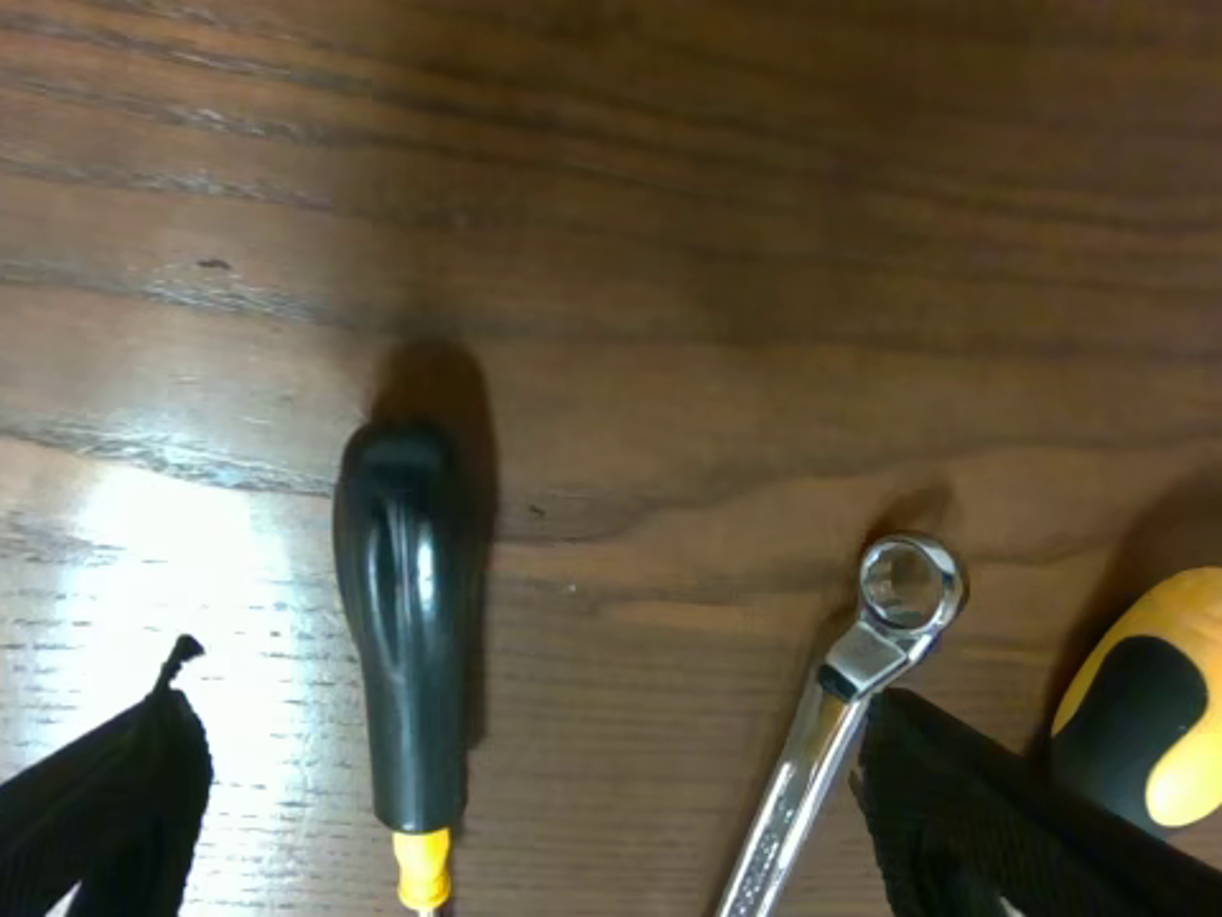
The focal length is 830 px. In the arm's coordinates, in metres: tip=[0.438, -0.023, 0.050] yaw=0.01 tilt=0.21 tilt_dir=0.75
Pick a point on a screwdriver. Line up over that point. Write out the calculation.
Screwdriver: pixel (1182, 686)
Where the gripper would land: (484, 580)
Gap right in the image: about 0.127 m
Gap up in the image: about -0.022 m
Image right, in the arm's axes = (cos(yaw), sin(yaw)) = (cos(0.01), sin(0.01)) = (1.000, 0.010)
Image up, in the arm's axes = (-sin(yaw), cos(yaw)) = (-0.010, 1.000)
Move = gap right * image right + gap up * image up = 0.127 * (1.000, 0.010) + (-0.022) * (-0.010, 1.000) = (0.127, -0.021) m
Target = tip + move = (0.438, -0.023) + (0.127, -0.021) = (0.565, -0.044) m
Distance to move = sqrt(0.127^2 + (-0.021)^2) = 0.129 m
Lined up before moving (within 0.02 m)? 0.129 >= 0.02, so no
